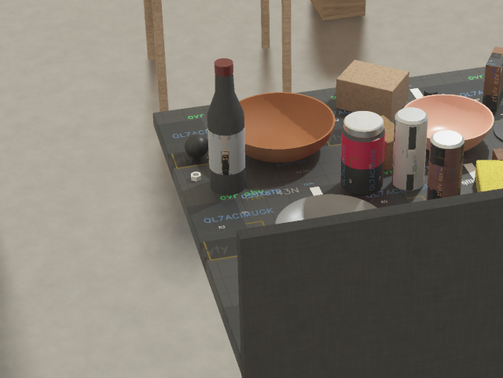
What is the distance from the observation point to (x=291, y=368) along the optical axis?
1729 mm

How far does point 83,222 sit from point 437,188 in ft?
5.279

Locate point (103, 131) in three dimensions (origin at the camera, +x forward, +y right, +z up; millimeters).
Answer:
(3857, -443, 173)

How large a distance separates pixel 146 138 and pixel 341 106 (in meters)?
1.534

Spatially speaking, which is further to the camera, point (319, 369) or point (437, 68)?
point (437, 68)

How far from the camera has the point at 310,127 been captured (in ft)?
7.472

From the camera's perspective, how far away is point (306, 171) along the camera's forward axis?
7.175 ft

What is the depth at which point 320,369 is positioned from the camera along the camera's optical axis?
1.742m

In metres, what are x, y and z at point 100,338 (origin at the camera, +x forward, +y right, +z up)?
(3.059, -0.357, -0.353)

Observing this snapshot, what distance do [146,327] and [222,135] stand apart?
1.123 metres

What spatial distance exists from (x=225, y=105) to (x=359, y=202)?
0.870 feet

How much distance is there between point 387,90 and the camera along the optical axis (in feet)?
7.513

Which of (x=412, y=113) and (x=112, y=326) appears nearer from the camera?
(x=412, y=113)

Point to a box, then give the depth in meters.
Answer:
(493, 79), 2.313 meters

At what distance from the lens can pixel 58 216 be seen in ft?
11.433

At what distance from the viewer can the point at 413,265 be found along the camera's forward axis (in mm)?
1682

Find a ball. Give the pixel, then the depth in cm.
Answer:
[196,146], 220.2 cm

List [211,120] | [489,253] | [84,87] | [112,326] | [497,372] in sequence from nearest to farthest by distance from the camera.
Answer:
[489,253]
[497,372]
[211,120]
[112,326]
[84,87]

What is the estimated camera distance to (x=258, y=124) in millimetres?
2292
